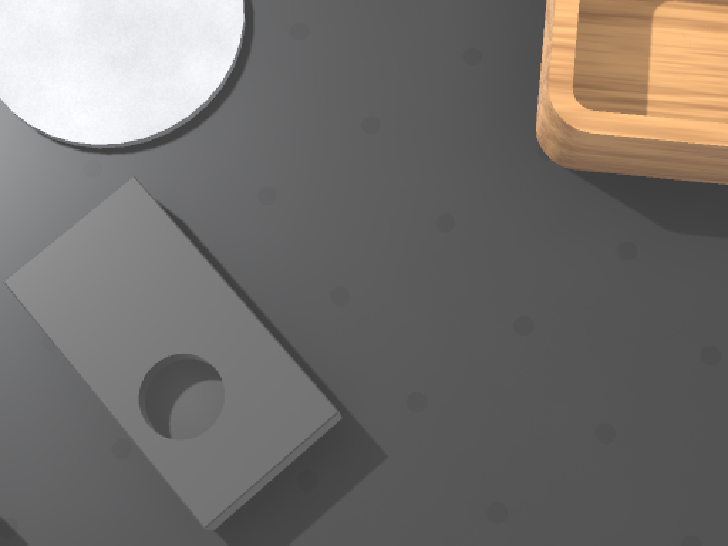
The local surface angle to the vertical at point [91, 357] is 90 deg.
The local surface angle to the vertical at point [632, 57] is 90 deg.
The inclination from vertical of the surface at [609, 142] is 0 deg.
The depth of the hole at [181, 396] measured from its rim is 1.0 centimeters.
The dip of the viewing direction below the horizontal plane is 76 deg.
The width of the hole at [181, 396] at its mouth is 2.8 centimeters.
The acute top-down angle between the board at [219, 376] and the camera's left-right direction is 49 deg.
